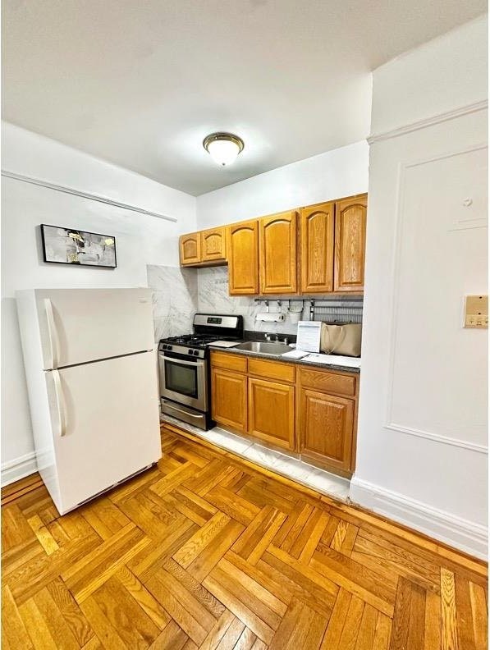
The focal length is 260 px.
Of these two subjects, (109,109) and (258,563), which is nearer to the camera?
(258,563)

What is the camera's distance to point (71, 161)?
2.25m

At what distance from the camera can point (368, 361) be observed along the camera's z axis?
65.5 inches

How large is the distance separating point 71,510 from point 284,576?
140 cm

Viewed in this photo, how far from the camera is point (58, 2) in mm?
1121

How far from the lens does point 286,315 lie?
9.02 ft

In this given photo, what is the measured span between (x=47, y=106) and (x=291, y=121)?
166cm

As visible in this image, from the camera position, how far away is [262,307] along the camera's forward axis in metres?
2.95

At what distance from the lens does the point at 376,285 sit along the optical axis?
160 centimetres

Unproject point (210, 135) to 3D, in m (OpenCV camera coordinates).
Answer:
(-0.27, -1.49, 2.09)

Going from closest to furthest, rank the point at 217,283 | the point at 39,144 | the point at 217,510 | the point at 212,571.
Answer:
1. the point at 212,571
2. the point at 217,510
3. the point at 39,144
4. the point at 217,283

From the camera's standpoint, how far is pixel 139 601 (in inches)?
47.7

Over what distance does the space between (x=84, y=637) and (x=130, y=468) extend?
94 cm

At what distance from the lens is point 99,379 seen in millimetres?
1785

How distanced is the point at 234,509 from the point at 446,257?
76.7 inches

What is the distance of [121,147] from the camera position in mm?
2248

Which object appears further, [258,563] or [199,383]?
[199,383]

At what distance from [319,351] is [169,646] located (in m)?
1.88

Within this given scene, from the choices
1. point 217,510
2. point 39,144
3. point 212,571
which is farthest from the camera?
point 39,144

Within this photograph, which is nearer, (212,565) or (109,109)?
(212,565)

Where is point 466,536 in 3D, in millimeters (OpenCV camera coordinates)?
(1190, 1135, 1421)

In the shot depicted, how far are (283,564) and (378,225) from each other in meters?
1.93

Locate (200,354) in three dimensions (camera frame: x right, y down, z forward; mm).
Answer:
(-441, 298, 2631)
